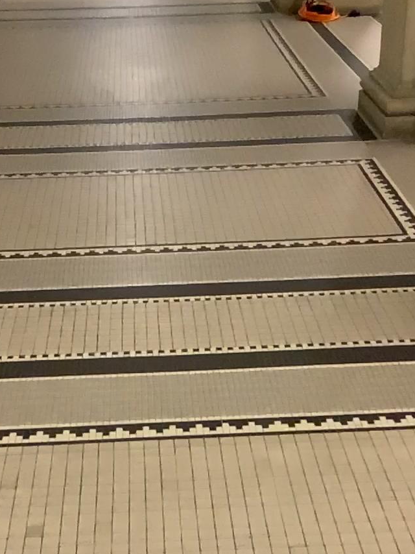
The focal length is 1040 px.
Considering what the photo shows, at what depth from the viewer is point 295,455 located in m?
2.96

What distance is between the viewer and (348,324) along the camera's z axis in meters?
3.74

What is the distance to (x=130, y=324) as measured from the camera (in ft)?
12.4

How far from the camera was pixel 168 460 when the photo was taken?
2.95 m

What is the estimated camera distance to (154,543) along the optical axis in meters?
2.60

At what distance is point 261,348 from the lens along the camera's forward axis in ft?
11.7

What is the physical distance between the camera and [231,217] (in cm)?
473

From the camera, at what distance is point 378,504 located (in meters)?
2.74
